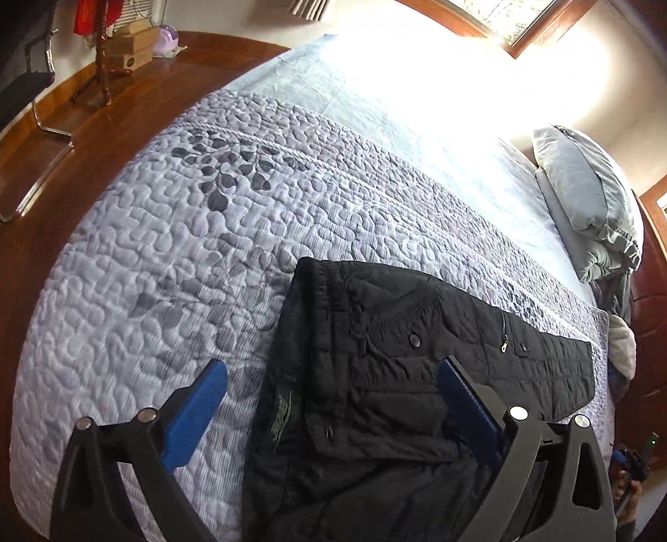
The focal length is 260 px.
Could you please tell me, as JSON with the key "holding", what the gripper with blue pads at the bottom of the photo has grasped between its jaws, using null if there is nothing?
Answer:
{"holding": null}
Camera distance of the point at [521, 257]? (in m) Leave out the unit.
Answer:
0.540
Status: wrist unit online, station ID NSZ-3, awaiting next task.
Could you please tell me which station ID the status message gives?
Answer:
NSZ-3
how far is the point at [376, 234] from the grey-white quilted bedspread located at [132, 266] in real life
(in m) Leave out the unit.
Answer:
0.282
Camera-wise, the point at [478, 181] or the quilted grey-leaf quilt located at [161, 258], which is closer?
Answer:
quilted grey-leaf quilt located at [161, 258]
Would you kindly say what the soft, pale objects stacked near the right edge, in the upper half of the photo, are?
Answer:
Pillows
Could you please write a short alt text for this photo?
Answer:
Open gripper over a dark garment on a bed
